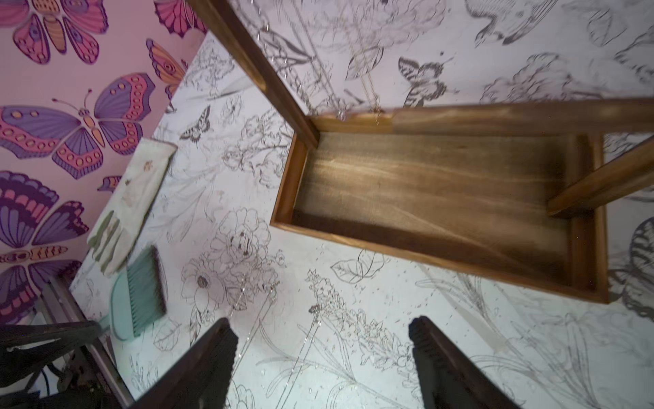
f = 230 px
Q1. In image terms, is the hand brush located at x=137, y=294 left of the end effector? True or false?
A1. true

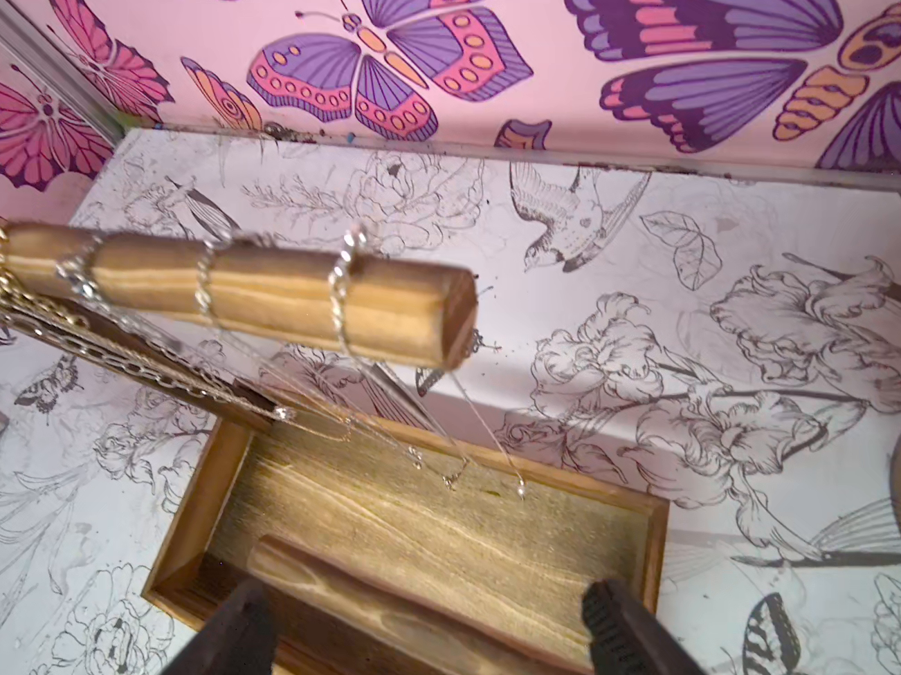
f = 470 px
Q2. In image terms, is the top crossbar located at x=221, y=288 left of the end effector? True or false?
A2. true

